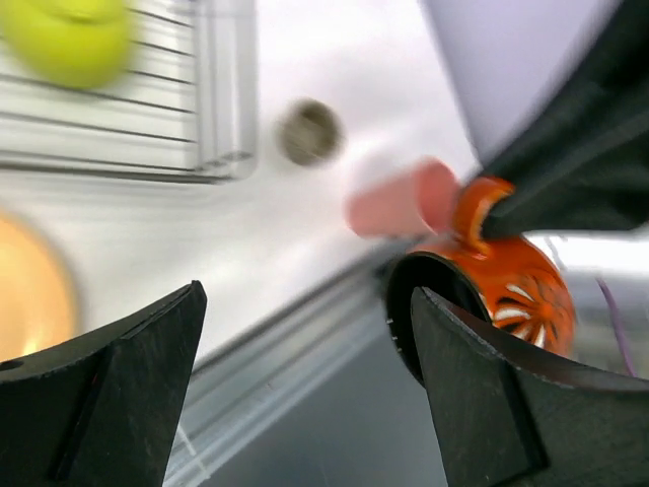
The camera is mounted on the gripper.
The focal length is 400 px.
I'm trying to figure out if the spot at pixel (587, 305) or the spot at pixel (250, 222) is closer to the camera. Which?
spot at pixel (250, 222)

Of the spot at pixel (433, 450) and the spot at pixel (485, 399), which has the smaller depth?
spot at pixel (485, 399)

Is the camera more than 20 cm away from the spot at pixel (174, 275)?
Yes.

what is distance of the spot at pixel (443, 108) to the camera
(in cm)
68.5

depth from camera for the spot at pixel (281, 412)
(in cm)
43.9

